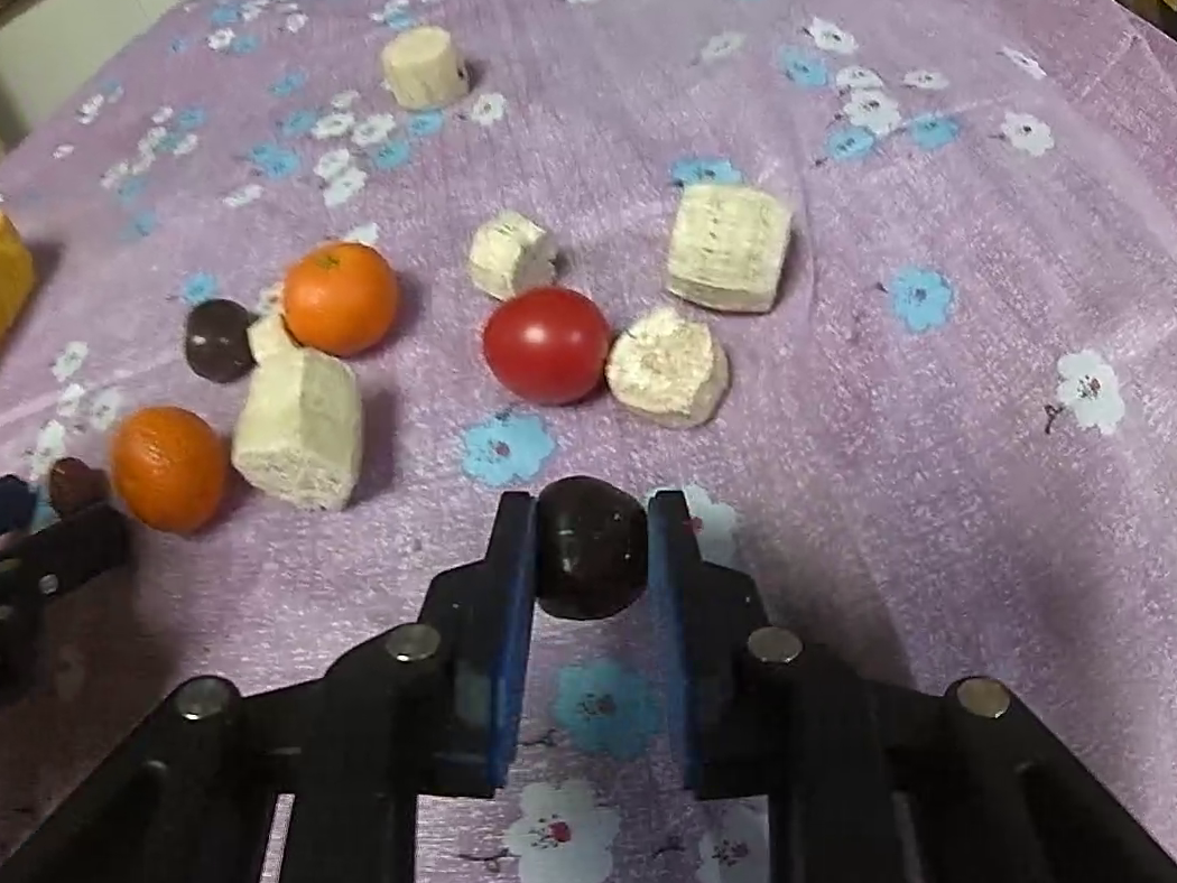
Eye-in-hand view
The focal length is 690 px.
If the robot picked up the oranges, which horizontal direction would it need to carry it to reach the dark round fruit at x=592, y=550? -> right
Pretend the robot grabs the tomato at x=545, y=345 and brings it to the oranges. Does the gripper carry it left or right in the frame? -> left
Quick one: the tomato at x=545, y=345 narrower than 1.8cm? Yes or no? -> No.
